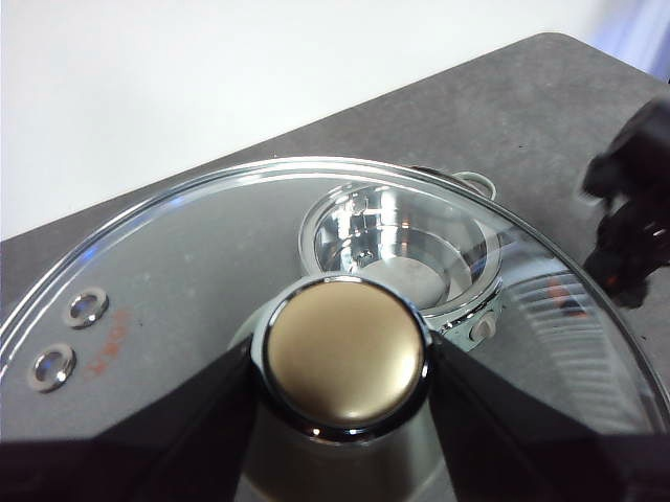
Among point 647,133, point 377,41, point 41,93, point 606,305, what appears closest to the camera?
point 606,305

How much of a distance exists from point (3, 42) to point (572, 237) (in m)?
0.818

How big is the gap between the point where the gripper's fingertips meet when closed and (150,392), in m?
0.084

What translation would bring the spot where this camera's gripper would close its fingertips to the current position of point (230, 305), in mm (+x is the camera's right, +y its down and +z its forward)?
(-47, -4, 66)

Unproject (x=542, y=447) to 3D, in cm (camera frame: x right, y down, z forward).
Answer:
(2.9, 2.9, 7.0)

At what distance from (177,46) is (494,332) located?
612 mm

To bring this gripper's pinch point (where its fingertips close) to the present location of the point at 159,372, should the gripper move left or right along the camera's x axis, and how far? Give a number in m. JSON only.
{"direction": "left", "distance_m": 0.068}

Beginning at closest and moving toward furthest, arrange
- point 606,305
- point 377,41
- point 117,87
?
1. point 606,305
2. point 117,87
3. point 377,41

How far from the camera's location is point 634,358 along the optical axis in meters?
0.170

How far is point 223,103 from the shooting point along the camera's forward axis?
2.702ft

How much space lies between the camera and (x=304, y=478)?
0.109 metres

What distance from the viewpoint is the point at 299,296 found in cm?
11.3

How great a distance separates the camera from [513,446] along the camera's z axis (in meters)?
0.077

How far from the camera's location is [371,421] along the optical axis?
0.316 feet

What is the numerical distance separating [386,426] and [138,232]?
143 millimetres

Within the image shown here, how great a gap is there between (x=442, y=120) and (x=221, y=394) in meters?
0.894

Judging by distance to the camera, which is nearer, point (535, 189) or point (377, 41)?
point (535, 189)

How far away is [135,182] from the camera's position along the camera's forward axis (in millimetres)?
834

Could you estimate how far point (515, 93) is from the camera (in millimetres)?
956

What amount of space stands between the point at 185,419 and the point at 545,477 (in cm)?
5.9

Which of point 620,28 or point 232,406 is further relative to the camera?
point 620,28

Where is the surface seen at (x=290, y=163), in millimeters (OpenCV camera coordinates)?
(-24, -41, 218)

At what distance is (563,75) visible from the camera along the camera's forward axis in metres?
0.984

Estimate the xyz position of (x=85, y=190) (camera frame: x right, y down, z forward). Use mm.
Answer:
(-428, -101, 795)

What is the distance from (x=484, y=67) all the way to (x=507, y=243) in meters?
0.944

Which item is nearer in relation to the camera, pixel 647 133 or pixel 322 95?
pixel 647 133

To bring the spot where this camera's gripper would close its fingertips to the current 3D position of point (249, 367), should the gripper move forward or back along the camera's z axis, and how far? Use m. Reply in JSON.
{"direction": "back", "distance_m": 0.023}
